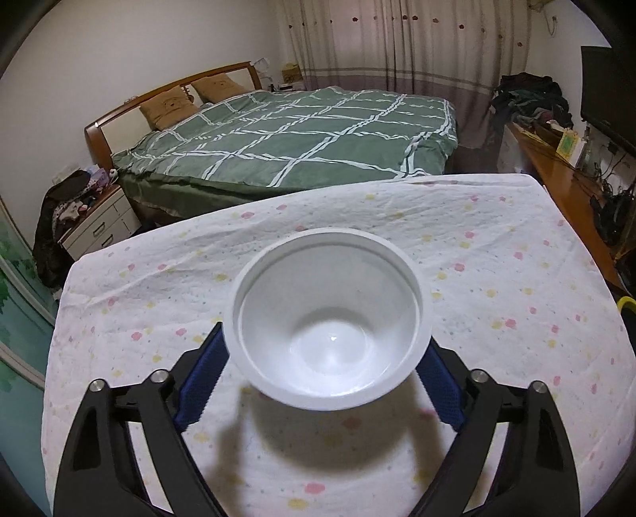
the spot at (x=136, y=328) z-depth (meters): 0.156
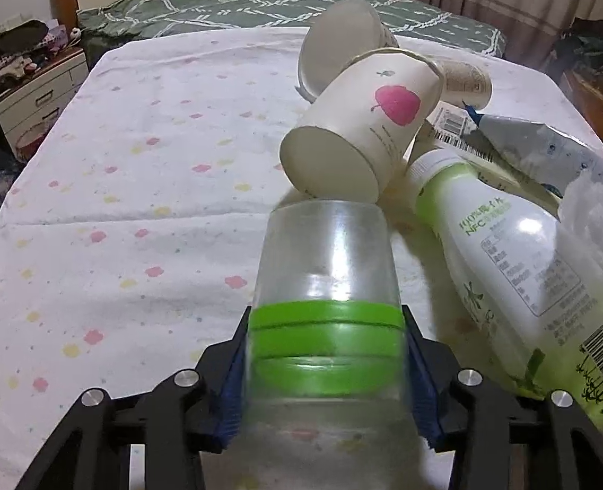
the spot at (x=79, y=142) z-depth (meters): 0.211
